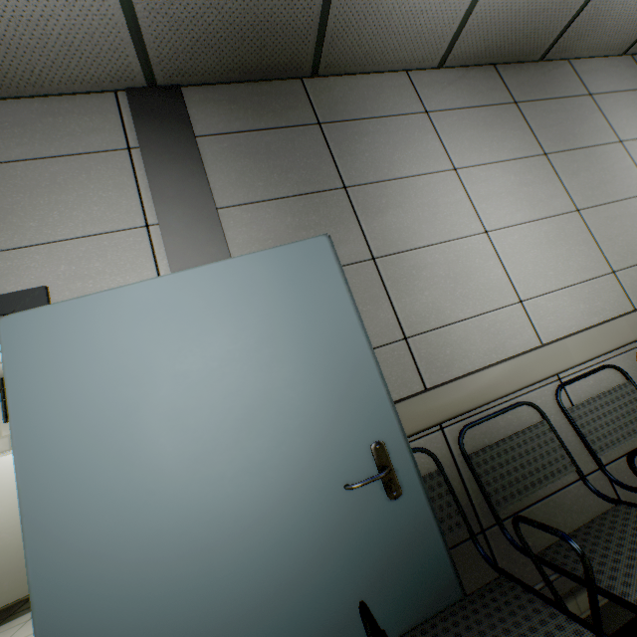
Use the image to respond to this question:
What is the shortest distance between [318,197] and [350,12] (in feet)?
3.46

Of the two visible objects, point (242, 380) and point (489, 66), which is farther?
point (489, 66)

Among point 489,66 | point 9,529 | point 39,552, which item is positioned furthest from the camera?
point 9,529

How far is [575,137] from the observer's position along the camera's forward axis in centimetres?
247

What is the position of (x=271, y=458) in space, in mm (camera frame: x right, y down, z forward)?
(-189, 558, 1271)

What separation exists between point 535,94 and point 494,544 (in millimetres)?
3167

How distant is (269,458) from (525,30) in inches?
130

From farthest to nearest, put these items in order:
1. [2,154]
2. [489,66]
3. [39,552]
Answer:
1. [489,66]
2. [2,154]
3. [39,552]

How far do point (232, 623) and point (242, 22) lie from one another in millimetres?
2707

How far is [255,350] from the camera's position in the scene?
1374mm

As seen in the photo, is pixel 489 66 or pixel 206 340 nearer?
pixel 206 340

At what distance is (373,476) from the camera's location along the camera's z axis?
1221 mm

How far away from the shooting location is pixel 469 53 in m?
2.34

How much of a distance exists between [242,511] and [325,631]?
1.66ft

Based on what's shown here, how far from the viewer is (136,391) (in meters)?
1.28

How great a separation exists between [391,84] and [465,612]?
2.93 meters

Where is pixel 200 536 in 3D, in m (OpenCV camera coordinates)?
(-0.44, 0.81, 1.18)

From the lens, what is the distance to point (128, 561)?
3.73 feet

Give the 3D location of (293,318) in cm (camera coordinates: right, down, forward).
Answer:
(-11, 0, 143)

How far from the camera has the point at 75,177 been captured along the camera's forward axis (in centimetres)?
163

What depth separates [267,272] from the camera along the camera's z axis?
4.83 feet

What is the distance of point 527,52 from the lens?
8.23 feet

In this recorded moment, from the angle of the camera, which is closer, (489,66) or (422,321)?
(422,321)
